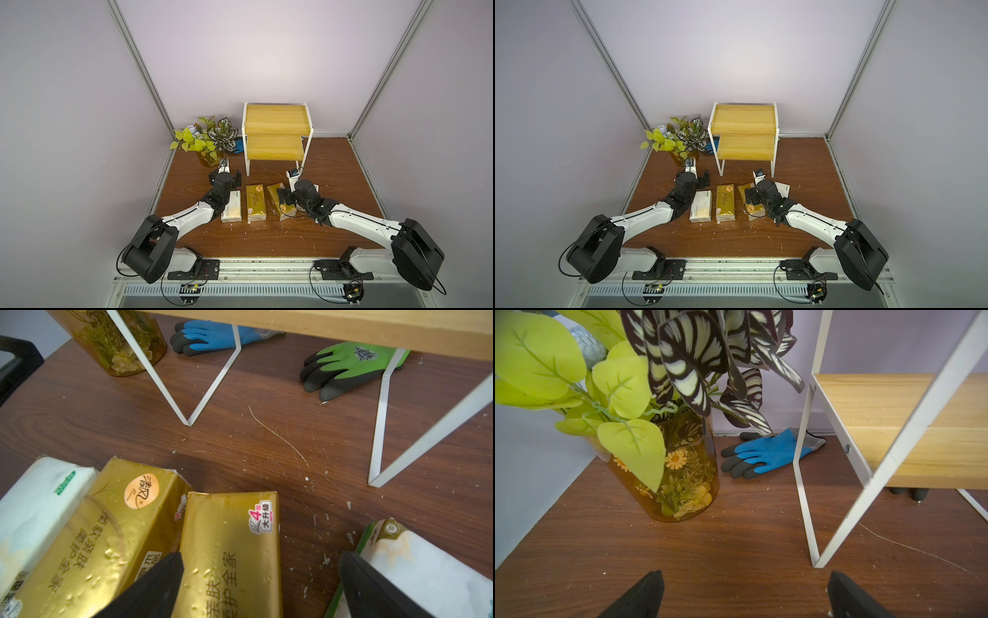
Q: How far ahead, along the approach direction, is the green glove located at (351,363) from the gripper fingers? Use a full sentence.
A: Projected onto the approach axis, the distance from the fingertips to the green glove located at (351,363) comes to 27.1 cm.
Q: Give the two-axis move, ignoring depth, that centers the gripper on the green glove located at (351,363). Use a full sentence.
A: Aiming the tool tip at the green glove located at (351,363) without moving forward requires 16.1 cm to the right and 10.0 cm up.
